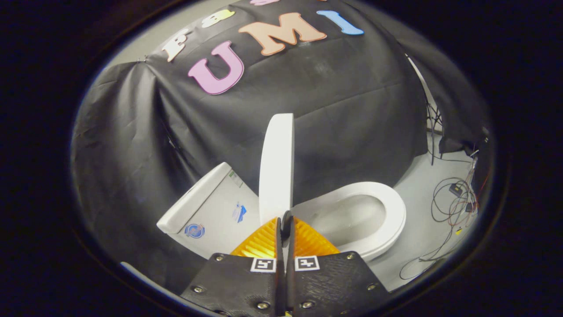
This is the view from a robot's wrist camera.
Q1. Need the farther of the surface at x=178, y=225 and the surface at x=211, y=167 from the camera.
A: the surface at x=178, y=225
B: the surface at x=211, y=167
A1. B

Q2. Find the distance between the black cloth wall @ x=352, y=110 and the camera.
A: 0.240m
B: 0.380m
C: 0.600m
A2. C

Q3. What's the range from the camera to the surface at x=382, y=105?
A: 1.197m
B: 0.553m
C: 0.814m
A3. B

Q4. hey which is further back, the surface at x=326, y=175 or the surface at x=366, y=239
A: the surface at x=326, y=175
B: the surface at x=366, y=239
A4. A

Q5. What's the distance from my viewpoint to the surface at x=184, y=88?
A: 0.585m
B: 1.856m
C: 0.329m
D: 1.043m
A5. A

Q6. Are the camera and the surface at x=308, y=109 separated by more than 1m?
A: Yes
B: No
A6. B

